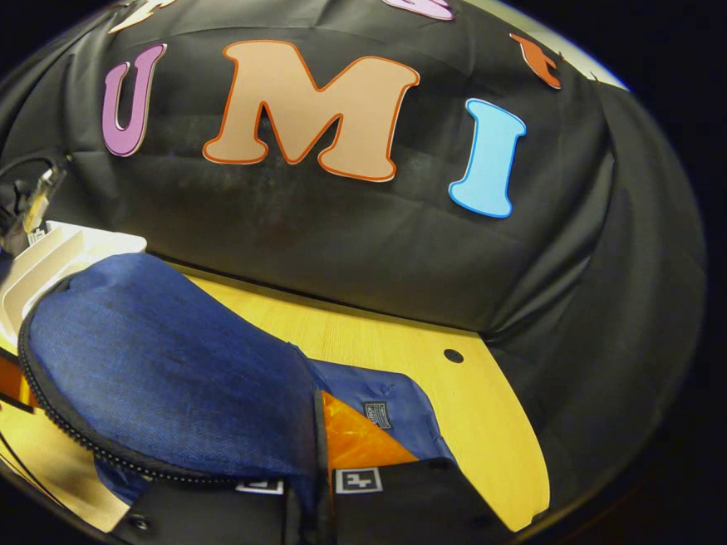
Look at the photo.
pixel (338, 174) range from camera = 44.4cm
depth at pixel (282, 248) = 50.4cm
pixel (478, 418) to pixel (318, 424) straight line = 39.9cm
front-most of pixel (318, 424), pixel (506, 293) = Pixel (318, 424)
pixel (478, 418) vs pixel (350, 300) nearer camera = Pixel (478, 418)
